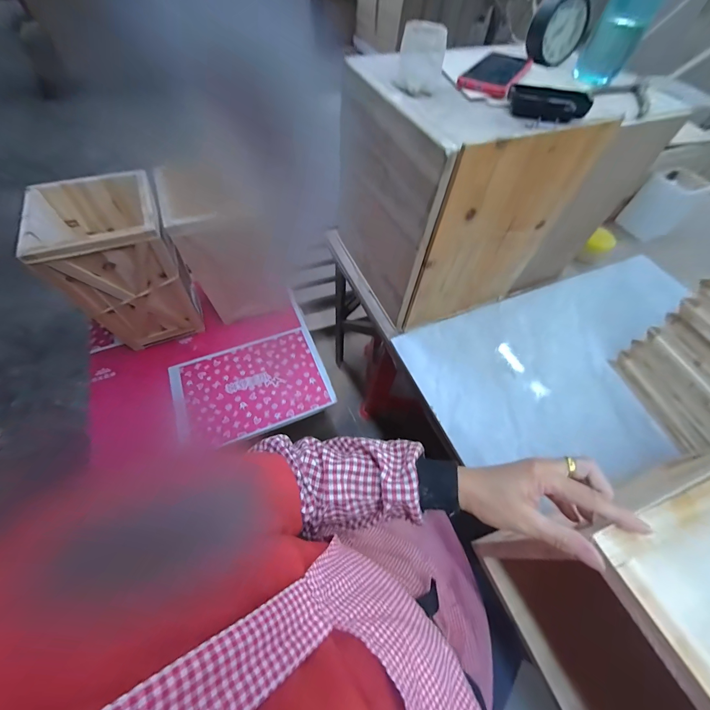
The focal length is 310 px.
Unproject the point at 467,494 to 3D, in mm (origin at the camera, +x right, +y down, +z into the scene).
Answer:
(114, 142, 315)

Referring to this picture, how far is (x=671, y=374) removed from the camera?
22.08 inches

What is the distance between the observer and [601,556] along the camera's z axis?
0.261 m

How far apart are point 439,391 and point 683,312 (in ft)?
1.394

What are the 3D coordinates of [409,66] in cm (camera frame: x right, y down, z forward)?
(7.7, -41.6, 44.5)

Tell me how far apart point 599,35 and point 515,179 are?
0.323 metres

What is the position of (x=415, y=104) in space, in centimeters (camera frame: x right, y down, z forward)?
(8.7, -36.4, 45.0)

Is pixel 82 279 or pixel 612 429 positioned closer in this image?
pixel 612 429

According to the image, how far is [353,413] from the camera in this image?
1297 mm

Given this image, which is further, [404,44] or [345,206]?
[345,206]

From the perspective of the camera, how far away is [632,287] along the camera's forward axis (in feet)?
2.637

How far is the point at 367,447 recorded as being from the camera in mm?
359

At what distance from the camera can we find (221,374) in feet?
2.963

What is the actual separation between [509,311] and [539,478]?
0.529m

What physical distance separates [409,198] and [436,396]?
0.350 meters

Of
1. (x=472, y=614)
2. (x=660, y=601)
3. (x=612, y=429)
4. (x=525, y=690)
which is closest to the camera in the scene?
(x=660, y=601)

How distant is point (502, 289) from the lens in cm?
73.0

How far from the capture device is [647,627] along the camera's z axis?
0.242 meters

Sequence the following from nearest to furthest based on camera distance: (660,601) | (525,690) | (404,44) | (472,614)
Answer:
(660,601) → (404,44) → (472,614) → (525,690)

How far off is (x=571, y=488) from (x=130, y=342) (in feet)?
3.535

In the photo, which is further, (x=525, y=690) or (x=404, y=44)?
(x=525, y=690)

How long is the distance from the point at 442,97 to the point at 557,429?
59.0cm

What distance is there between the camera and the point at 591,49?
51.5 centimetres
